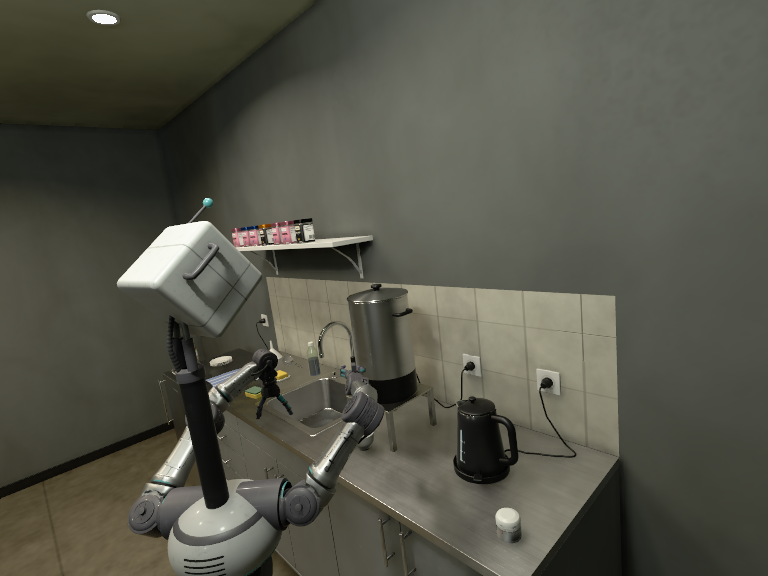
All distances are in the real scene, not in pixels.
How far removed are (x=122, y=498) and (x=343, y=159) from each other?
287.3 cm

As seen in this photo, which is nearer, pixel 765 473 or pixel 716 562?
pixel 765 473

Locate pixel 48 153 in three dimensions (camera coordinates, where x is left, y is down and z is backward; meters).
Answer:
(2.636, -1.057, -3.281)

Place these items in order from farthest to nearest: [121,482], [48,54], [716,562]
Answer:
[121,482], [48,54], [716,562]

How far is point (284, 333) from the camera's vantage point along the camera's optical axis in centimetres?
283.1

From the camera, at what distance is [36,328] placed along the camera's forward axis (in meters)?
3.28

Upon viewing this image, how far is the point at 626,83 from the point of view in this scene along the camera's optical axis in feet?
3.66

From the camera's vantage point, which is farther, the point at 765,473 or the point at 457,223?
the point at 457,223

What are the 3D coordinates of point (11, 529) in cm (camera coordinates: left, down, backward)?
(249.1, 161.5, -279.2)

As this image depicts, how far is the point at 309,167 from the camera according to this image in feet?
7.33

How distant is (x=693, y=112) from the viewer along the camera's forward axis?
102.8 centimetres

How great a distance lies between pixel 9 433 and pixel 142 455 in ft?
3.09

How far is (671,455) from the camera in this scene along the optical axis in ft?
4.02

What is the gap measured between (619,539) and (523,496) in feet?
1.52

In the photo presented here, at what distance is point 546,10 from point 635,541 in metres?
1.68

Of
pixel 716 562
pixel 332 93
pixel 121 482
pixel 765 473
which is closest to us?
pixel 765 473

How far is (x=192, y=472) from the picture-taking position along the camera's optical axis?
115.45 inches

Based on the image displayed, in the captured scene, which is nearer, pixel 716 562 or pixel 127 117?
pixel 716 562

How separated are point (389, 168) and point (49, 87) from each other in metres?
2.29

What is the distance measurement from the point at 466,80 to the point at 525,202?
1.576ft

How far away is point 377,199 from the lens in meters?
1.90

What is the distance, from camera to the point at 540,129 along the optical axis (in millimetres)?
1306

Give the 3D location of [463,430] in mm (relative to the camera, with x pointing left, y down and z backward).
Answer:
(-249, 446, -1308)
